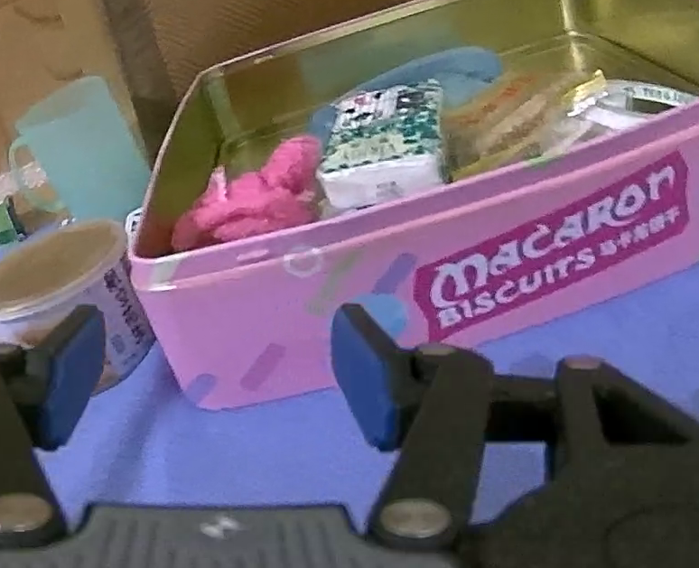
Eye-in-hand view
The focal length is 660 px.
The camera depth at point 51,35 is 50.0 centimeters.
In the comparison between the tissue pack @ 384,141 and the pink macaron biscuit tin @ 551,249, the closer to the camera is the pink macaron biscuit tin.
Relative to the camera, the pink fluffy cloth @ 253,195 sits at a depth of 28.7 centimeters.
Point 239,192 appears at a camera distance of 29.1 centimeters.
From the viewpoint of this photo, point 134,432 is 25.0 centimeters away.
